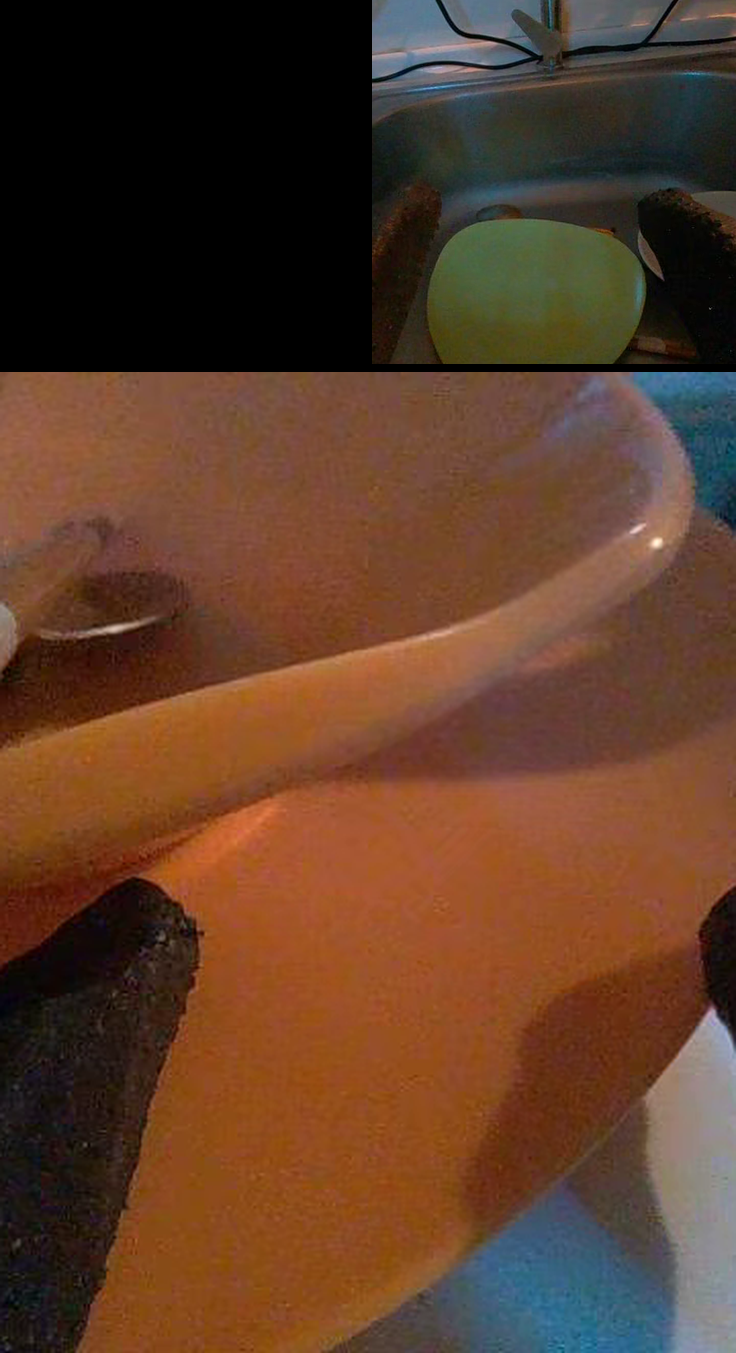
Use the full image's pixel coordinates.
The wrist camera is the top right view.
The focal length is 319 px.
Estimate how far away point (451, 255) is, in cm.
37.0
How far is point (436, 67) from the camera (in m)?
0.457
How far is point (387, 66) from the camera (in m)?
0.455
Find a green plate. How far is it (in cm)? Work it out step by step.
Location: (534, 301)
Edge pixels: (427, 293), (645, 293)
Apparent span = 645 - 427 = 218 px
Actual span ≈ 22.1 cm
Depth = focal length · actual span / apparent span = 319 · 22.1 / 218 = 32.3 cm
